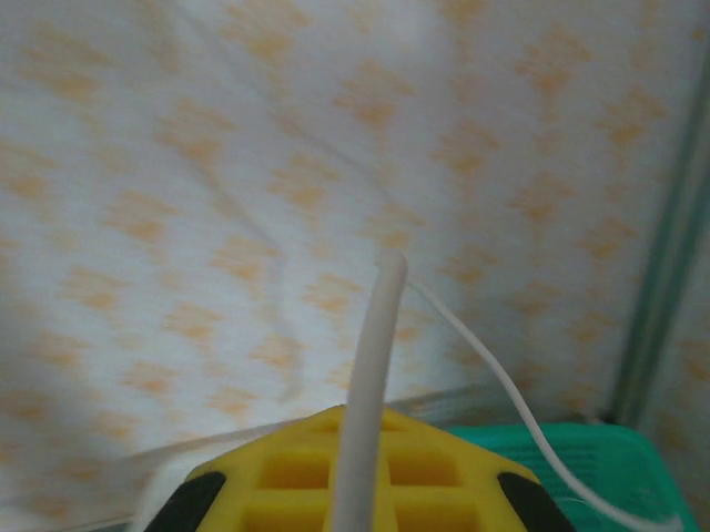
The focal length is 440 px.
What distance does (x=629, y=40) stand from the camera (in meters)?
0.33

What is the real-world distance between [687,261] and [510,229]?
177 millimetres

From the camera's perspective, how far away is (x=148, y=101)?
31.9 centimetres

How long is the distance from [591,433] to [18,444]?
64.7 cm

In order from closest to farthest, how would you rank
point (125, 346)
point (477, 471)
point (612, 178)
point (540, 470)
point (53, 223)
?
point (477, 471) → point (53, 223) → point (612, 178) → point (125, 346) → point (540, 470)

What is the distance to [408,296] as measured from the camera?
45.2 centimetres

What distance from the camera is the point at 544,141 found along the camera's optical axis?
372mm

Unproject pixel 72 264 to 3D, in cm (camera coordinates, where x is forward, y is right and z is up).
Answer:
(38.5, -25.7, -0.2)

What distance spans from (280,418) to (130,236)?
284 millimetres

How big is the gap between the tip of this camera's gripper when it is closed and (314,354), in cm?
39.6

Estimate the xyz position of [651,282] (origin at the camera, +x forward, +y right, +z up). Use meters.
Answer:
(0.455, 0.309, -0.021)

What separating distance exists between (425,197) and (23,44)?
12.42 inches

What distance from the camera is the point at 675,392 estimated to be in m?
0.50

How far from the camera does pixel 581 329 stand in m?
0.51

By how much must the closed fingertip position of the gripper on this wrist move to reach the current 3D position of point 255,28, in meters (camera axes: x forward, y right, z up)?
(0.208, -0.073, 0.199)

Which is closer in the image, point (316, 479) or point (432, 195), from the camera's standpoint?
point (316, 479)

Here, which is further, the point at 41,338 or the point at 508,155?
the point at 41,338

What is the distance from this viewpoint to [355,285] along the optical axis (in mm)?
435

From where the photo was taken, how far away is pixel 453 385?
21.22 inches

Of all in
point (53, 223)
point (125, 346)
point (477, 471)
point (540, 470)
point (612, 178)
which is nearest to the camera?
point (477, 471)

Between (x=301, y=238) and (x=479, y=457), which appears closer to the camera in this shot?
(x=479, y=457)

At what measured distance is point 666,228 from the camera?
417 mm

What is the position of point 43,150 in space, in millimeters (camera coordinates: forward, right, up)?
(329, -242, 86)

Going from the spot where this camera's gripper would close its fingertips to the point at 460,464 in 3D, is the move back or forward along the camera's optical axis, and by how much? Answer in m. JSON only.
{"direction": "back", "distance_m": 0.027}

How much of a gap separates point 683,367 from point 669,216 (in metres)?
0.18

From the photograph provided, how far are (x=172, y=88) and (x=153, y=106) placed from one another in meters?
0.02

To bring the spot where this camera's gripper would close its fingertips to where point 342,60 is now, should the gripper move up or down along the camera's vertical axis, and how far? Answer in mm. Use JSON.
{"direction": "up", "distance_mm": 185}
